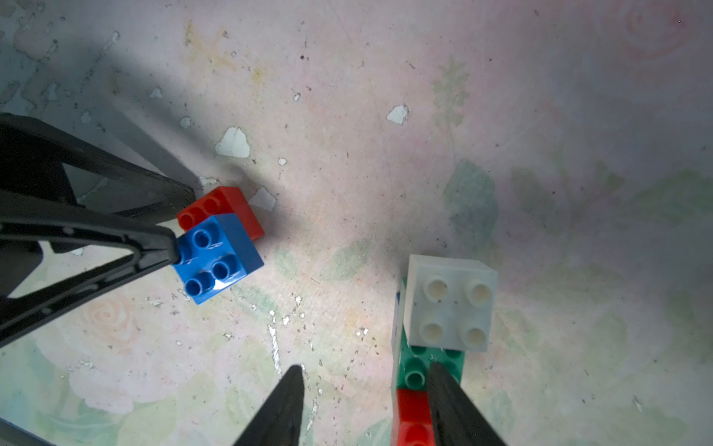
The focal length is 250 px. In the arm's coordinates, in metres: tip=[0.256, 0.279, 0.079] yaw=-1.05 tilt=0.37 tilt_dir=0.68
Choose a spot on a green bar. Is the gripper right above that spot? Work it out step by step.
Green bar: pixel (414, 365)
Where the gripper would land: (367, 303)
Error right in the image ≈ 0.024 m
Error up in the image ≈ -0.013 m
Image right, in the arm's axes = (cos(yaw), sin(yaw)) = (cos(-1.05), sin(-1.05)) = (0.498, -0.867)
Image up, in the arm's axes = (-sin(yaw), cos(yaw)) = (0.867, 0.498)
Move = error right * image right + error up * image up = 0.024 * (0.498, -0.867) + (-0.013) * (0.867, 0.498) = (0.001, -0.027) m
New position = tip + move = (0.256, 0.279) + (0.001, -0.027) = (0.257, 0.252) m
Distance to move = sqrt(0.001^2 + (-0.027)^2) = 0.027 m
Lined up (within 0.02 m)? 0.027 >= 0.02, so no
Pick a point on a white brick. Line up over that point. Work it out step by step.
White brick: pixel (451, 305)
Where the gripper would land: (367, 303)
Error right in the image ≈ 0.034 m
Error up in the image ≈ 0.023 m
Image right, in the arm's axes = (cos(yaw), sin(yaw)) = (cos(-1.05), sin(-1.05)) = (0.498, -0.867)
Image up, in the arm's axes = (-sin(yaw), cos(yaw)) = (0.867, 0.498)
Move = error right * image right + error up * image up = 0.034 * (0.498, -0.867) + 0.023 * (0.867, 0.498) = (0.037, -0.018) m
New position = tip + move = (0.256, 0.279) + (0.037, -0.018) = (0.293, 0.261) m
Distance to move = sqrt(0.037^2 + (-0.018)^2) = 0.041 m
Lined up to begin with (within 0.02 m)? 0.041 >= 0.02, so no
